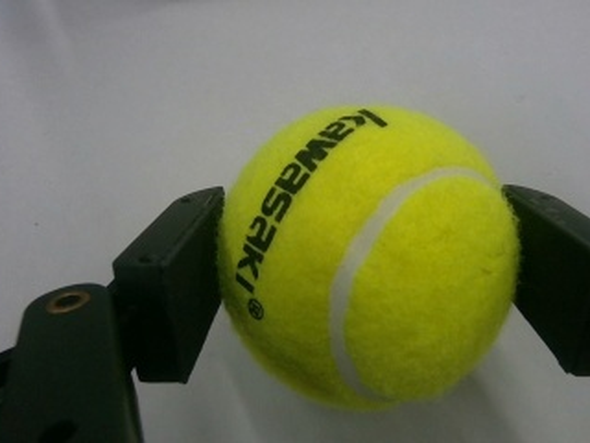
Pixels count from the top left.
<question>i need the depth for the tennis ball at column 371, row 259
Answer in inches. Round it.</question>
<answer>3 inches</answer>
<question>Tell me the distance from the viewpoint to pixel column 306, row 405. Answer in inches. Round it.</question>
<answer>4 inches</answer>
<question>Give the 3D distance separating pixel column 45, row 139 and the tennis ball at column 371, row 259. Answer in inches. Round it.</question>
<answer>6 inches</answer>
<question>Could you estimate how far pixel column 321, row 96 is from the camera? Answer in inches. Round it.</question>
<answer>6 inches</answer>
